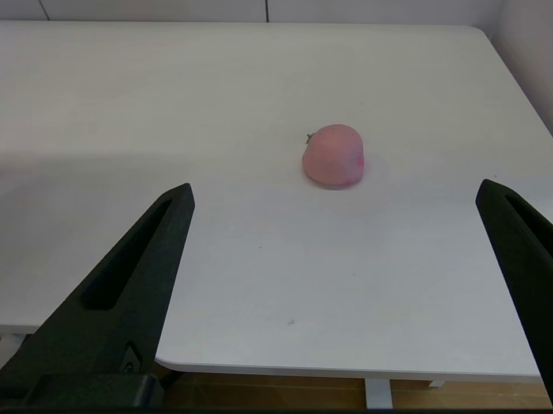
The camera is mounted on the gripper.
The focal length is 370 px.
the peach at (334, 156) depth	340 millimeters
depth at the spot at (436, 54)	531 millimeters
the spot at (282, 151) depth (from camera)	401 millimeters
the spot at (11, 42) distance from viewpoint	654 millimeters
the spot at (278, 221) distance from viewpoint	335 millimeters
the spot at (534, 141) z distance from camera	386 millimeters
